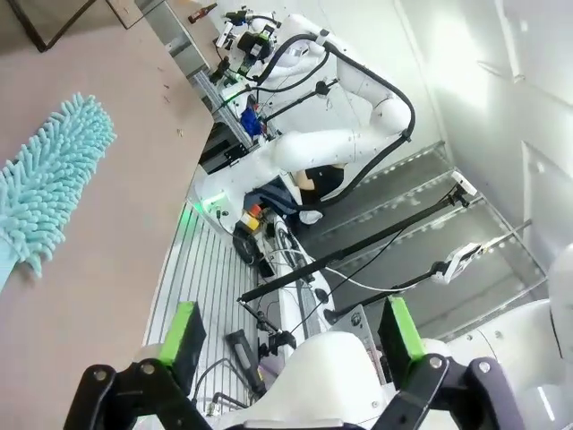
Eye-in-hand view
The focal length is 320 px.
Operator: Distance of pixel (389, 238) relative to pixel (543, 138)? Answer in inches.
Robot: 74.8 inches.
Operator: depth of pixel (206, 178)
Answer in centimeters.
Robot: 104.7 centimeters.
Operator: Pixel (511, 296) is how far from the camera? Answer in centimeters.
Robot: 242.6 centimeters.
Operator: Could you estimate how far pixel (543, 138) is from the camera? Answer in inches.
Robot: 70.6 inches.
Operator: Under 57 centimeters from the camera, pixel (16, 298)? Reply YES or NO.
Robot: YES.
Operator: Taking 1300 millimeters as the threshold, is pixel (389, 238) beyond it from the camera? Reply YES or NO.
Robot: YES.
